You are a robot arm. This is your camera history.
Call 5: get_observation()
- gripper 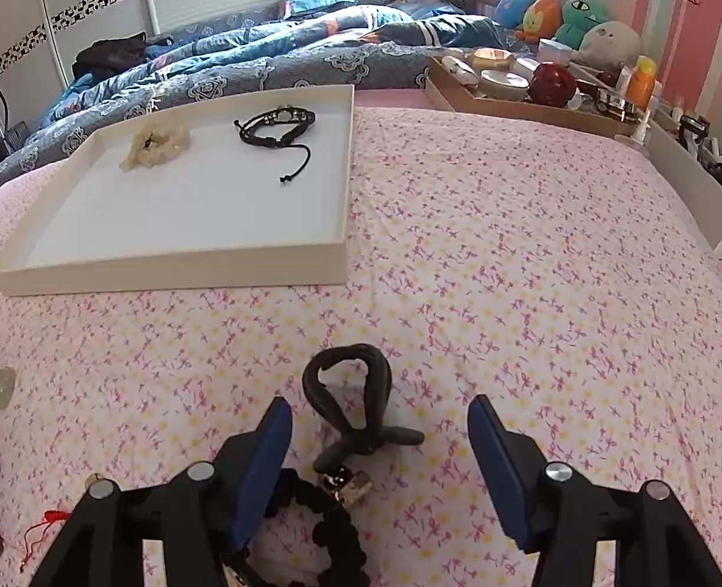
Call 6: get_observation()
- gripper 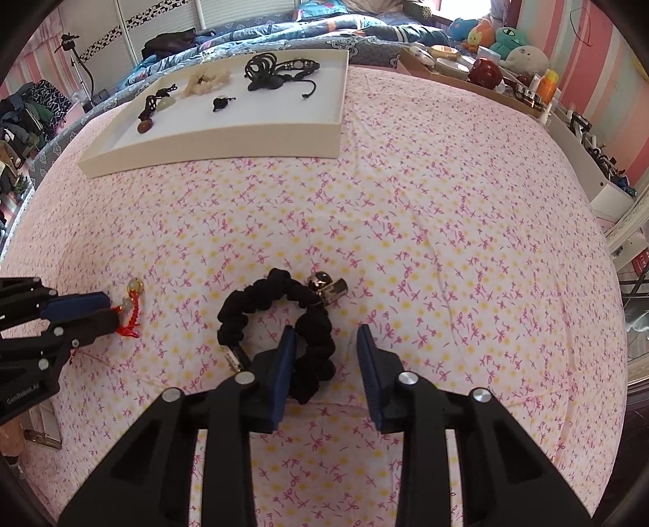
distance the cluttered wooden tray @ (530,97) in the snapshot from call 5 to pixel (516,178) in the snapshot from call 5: 26.2 cm
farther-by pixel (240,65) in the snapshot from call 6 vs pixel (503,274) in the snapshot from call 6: 13.8 cm
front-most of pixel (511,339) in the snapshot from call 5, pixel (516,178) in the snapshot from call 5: pixel (511,339) in the snapshot from call 5
